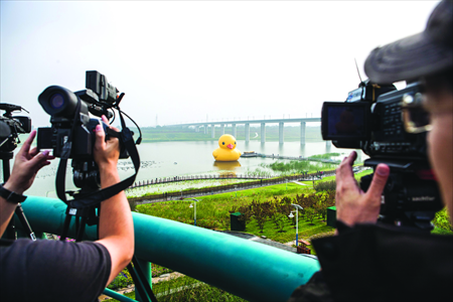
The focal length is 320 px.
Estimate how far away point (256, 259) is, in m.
0.609
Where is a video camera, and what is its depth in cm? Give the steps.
Position in the image: (388, 148)
Edge pixels: (356, 89), (431, 229)
Size in pixels = sqrt((431 - 356)^2 + (229 - 89)^2) = 159 px
True size ≈ 28.0 cm
Distance from the camera = focal length * true size / size in pixels = 320 * 28.0 / 159 = 56.4 cm
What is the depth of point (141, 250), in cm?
72.3
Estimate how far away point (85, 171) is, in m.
0.662
